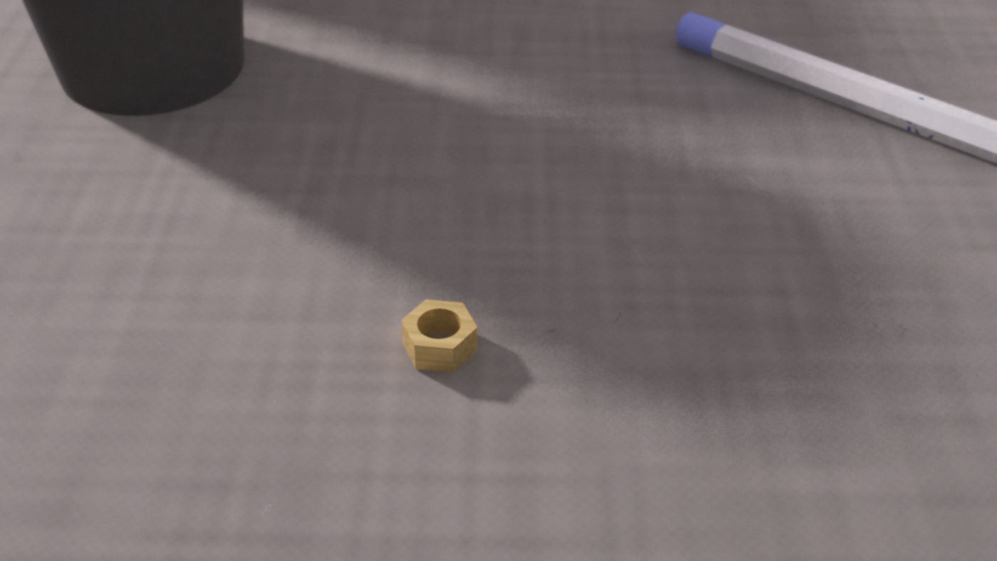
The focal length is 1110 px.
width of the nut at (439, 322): 0.014 m.
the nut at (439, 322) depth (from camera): 0.219 m.
